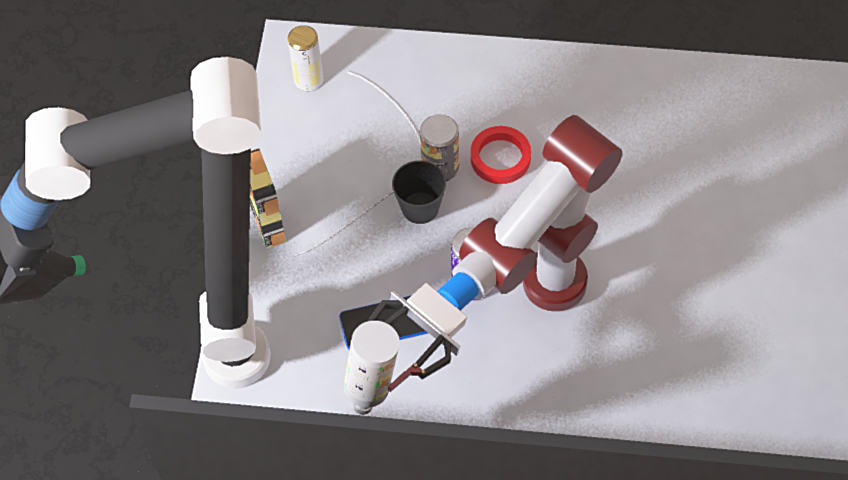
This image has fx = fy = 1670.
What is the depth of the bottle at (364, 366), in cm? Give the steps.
True size ≈ 6.3 cm
Edges: (348, 363), (392, 372)
Size in pixels = √((392 − 348)² + (372 − 363)²) = 45 px
Distance from the camera = focal length × true size ÷ size in pixels = 1670 × 6.3 ÷ 45 = 233.8 cm
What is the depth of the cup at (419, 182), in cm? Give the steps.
True size ≈ 10.7 cm
Edges: (419, 160), (419, 223)
Size in pixels = 223 − 160 = 63 px
Distance from the camera = focal length × true size ÷ size in pixels = 1670 × 10.7 ÷ 63 = 283.6 cm
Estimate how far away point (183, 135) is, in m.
2.120
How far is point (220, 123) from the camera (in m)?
2.070
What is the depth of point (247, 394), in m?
2.709
